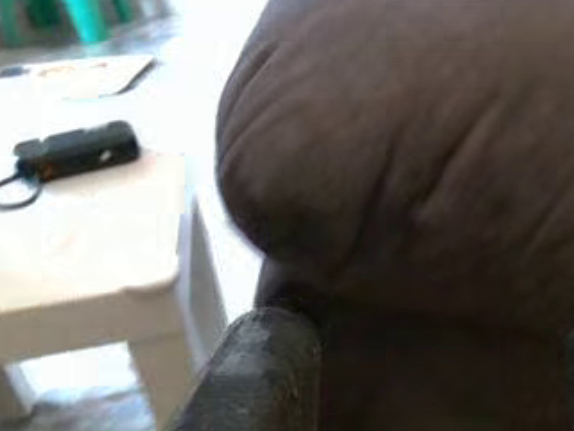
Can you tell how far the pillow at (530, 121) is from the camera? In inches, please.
9.0
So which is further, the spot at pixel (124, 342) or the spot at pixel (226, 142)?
spot at pixel (124, 342)
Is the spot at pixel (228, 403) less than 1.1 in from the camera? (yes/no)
No
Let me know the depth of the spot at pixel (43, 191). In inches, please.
29.6
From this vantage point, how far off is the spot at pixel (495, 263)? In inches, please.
9.3
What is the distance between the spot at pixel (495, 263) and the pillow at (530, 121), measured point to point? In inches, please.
1.9
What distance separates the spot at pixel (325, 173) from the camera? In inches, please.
9.4
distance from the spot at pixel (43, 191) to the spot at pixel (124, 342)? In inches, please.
9.2
